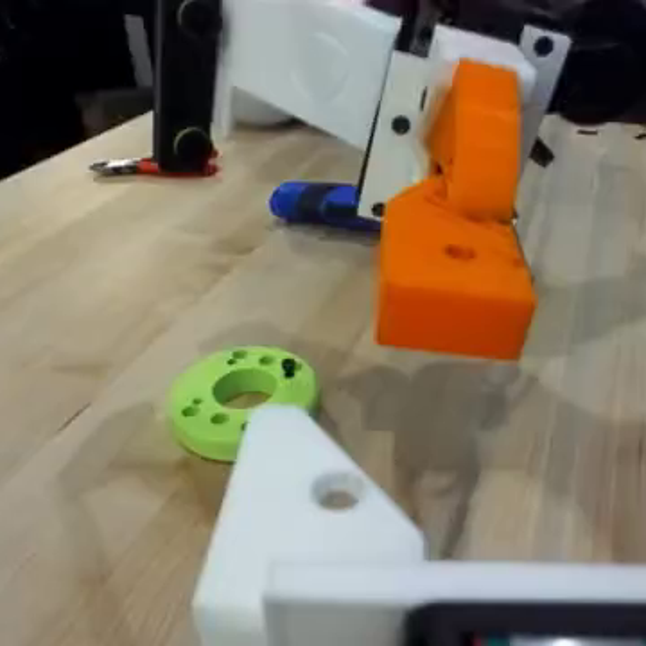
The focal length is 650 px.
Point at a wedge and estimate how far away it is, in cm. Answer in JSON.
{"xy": [456, 270], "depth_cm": 16.1}
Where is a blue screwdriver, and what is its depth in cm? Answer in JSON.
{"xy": [320, 203], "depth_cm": 59.9}
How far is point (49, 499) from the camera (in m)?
0.347
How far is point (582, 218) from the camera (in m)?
0.660
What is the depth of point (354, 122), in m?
0.294
